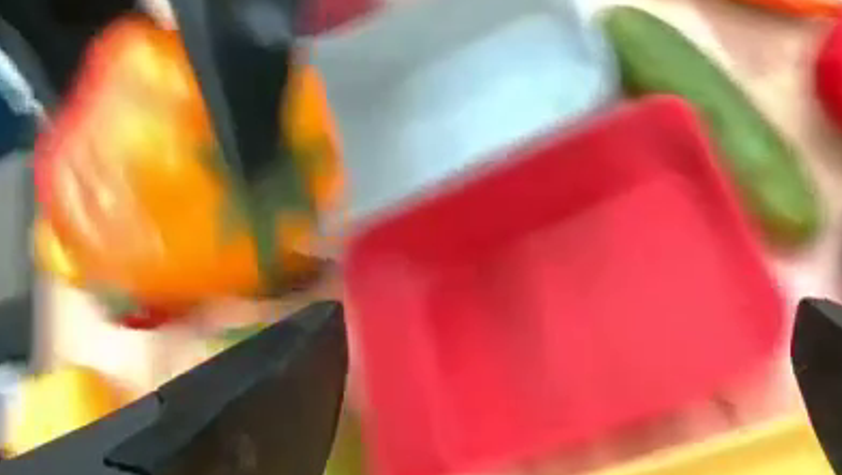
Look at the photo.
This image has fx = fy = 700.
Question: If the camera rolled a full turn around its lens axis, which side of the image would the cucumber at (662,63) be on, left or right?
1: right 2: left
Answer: 1: right

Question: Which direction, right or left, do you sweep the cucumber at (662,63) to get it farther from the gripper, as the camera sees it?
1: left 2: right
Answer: 2: right

